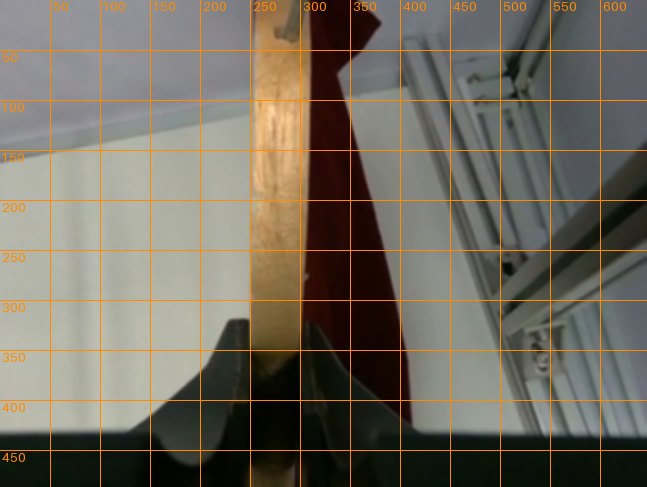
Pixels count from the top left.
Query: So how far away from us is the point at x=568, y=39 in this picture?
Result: From the viewpoint of this photo, the point at x=568, y=39 is 569mm away.
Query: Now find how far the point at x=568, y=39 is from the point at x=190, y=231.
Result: A straight line from the point at x=190, y=231 to the point at x=568, y=39 would be 427mm long.
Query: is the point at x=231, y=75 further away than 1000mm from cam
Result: No
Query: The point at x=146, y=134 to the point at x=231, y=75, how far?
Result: The straight-line distance between the point at x=146, y=134 and the point at x=231, y=75 is 117mm.
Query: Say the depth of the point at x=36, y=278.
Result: From where the picture was taken, the point at x=36, y=278 is about 570mm away.
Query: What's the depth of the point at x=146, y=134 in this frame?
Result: The distance between the camera and the point at x=146, y=134 comes out to 620mm.
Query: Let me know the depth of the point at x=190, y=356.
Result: The depth at the point at x=190, y=356 is 537mm.
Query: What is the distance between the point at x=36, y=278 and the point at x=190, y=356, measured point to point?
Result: The straight-line distance between the point at x=36, y=278 and the point at x=190, y=356 is 192mm.
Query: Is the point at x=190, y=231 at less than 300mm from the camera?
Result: No
